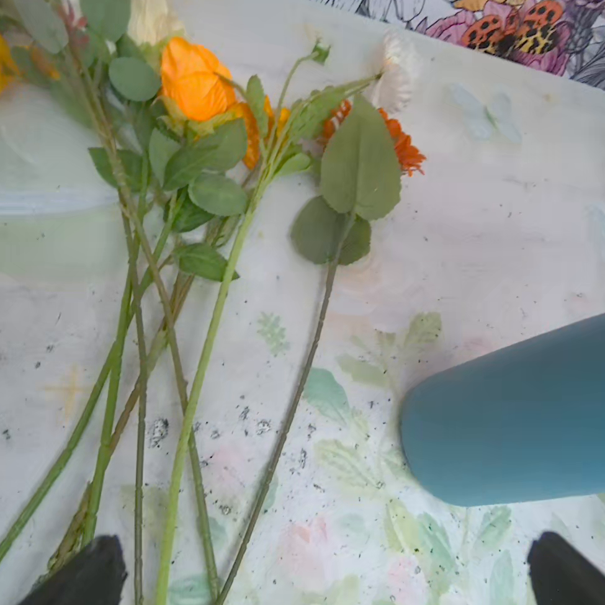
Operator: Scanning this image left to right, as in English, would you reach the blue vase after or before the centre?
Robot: After.
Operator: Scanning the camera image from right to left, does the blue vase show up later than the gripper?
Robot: No.
